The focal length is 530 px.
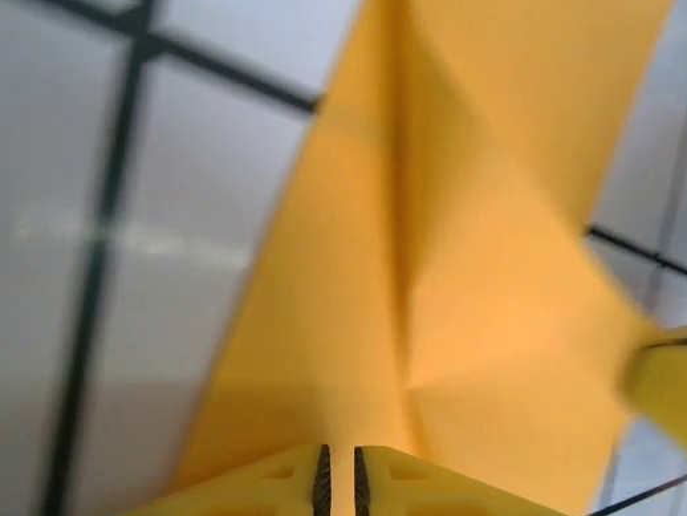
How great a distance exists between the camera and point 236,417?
0.279 feet

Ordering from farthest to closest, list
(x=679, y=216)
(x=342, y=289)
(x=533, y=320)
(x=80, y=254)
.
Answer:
(x=679, y=216), (x=533, y=320), (x=342, y=289), (x=80, y=254)

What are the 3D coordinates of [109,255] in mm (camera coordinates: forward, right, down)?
(70, -31, 0)

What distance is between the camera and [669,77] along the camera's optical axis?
18.2cm

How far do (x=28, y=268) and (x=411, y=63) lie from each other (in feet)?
0.243

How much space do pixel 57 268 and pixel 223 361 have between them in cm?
2.9

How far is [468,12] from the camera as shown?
0.363 ft

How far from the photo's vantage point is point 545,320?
4.78 inches

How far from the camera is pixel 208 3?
2.92 inches

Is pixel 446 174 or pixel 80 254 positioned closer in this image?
pixel 80 254

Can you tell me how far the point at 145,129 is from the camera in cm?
7.1

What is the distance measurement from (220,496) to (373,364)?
42 mm

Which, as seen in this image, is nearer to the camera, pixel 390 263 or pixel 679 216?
pixel 390 263

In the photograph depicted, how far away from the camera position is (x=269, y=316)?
8.7 cm

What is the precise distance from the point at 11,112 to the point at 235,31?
0.107ft

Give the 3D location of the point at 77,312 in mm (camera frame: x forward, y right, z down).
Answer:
(68, -35, 7)

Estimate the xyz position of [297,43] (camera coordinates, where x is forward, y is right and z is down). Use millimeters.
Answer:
(85, -7, -34)

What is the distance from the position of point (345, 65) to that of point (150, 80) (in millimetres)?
35

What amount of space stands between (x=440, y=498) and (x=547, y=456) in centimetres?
8.0

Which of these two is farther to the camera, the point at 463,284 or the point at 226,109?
the point at 463,284

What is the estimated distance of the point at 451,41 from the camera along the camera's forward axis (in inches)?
4.26

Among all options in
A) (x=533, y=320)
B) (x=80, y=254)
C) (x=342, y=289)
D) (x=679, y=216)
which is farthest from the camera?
(x=679, y=216)

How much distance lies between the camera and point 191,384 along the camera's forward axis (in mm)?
80
